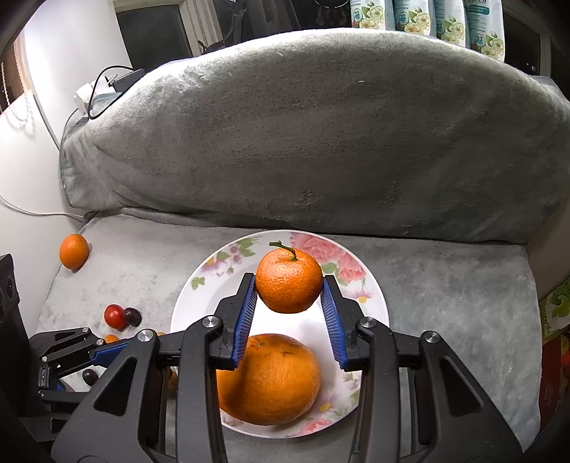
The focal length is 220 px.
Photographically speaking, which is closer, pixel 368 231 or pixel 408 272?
pixel 408 272

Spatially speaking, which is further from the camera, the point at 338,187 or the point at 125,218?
the point at 125,218

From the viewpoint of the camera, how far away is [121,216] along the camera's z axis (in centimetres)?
34.3

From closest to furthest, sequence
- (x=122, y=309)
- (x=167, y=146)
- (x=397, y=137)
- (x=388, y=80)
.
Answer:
(x=388, y=80) < (x=397, y=137) < (x=167, y=146) < (x=122, y=309)

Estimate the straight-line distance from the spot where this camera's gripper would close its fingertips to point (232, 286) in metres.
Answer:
0.09

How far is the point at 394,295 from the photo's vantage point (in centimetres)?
17.5

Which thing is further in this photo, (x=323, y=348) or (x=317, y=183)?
(x=317, y=183)

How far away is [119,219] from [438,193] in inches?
19.43

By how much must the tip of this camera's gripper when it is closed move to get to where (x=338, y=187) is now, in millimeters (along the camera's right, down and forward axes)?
(44, -69, 58)

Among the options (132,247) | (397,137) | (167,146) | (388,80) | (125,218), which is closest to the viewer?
(388,80)

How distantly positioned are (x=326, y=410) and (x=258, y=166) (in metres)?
0.20

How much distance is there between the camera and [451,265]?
17.6 centimetres

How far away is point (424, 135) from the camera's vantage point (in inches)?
5.07

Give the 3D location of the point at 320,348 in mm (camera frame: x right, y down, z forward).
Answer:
(27, 99, 154)

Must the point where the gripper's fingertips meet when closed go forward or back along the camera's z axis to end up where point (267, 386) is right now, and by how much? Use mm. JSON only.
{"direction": "back", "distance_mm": 37}

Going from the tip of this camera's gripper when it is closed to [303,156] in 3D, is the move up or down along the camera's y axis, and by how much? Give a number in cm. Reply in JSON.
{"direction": "up", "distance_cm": 9.1}

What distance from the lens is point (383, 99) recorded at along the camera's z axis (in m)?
0.12

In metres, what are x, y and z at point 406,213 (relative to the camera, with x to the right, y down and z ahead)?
(0.115, -0.011, 0.188)

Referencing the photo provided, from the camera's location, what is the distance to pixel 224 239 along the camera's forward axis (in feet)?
0.84

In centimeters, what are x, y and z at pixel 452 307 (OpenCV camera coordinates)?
(15.4, 7.7, 15.0)

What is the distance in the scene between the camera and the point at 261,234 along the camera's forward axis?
20.9cm

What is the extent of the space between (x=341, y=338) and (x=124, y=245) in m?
0.36

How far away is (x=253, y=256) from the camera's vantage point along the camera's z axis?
207 millimetres

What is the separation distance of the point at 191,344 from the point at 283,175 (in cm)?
15.3

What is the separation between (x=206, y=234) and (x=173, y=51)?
871 mm

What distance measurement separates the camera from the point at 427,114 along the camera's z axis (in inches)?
4.59

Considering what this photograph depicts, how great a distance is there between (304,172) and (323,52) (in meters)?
0.10
